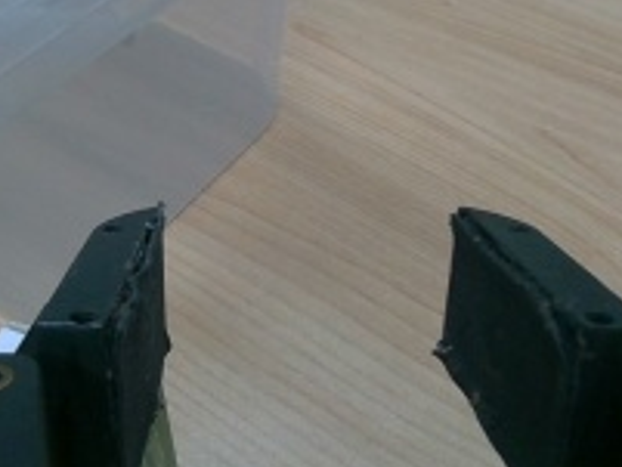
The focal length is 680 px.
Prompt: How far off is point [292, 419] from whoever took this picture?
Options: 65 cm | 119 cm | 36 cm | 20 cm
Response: 20 cm

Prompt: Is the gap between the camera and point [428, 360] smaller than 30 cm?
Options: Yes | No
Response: Yes

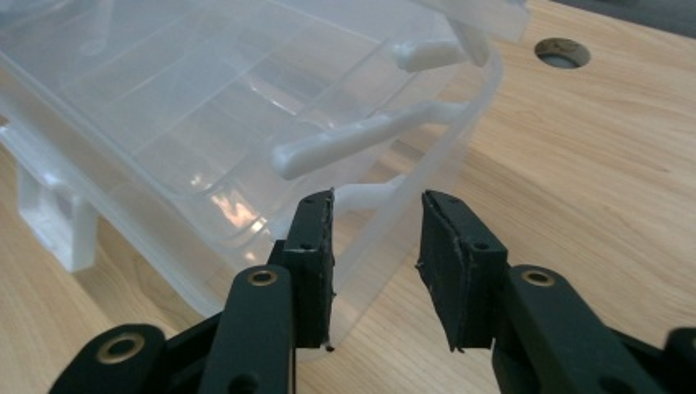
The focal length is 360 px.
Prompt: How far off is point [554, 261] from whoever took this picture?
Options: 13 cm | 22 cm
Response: 22 cm

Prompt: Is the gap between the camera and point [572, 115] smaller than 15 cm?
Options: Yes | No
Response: No

